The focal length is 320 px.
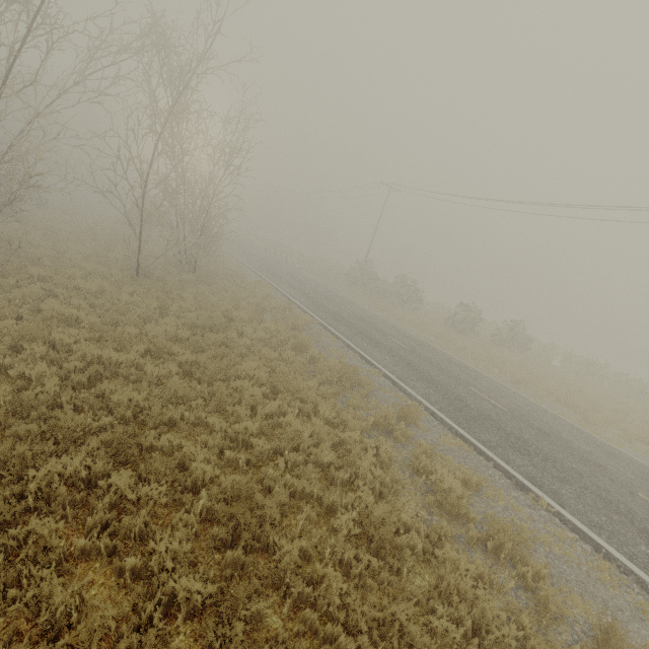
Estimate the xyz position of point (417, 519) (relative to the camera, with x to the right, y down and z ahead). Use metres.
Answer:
(1.84, 3.87, 6.43)

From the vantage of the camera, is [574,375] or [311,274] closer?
[574,375]

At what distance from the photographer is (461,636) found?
171 inches

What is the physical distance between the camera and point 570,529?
720 centimetres

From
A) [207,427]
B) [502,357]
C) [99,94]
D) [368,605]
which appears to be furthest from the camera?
[502,357]

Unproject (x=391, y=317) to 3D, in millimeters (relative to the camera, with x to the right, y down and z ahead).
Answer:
(5517, -539, 26547)

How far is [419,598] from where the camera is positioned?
4.87m

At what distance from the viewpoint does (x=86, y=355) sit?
8039mm

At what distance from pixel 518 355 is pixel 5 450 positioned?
28.0 m

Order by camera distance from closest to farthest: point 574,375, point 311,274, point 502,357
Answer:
1. point 502,357
2. point 574,375
3. point 311,274

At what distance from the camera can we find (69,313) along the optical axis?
9.89m

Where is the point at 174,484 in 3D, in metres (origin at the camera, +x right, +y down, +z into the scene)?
(-2.41, 2.57, 5.23)

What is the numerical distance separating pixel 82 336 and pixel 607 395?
1059 inches

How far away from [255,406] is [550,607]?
6638 mm

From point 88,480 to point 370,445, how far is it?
5.90 m

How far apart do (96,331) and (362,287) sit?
99.4ft

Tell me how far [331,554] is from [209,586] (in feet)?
6.14

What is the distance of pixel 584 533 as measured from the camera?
7070 millimetres

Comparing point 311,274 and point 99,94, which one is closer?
point 99,94

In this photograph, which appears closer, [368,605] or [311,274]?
[368,605]

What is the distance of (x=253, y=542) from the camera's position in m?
4.92
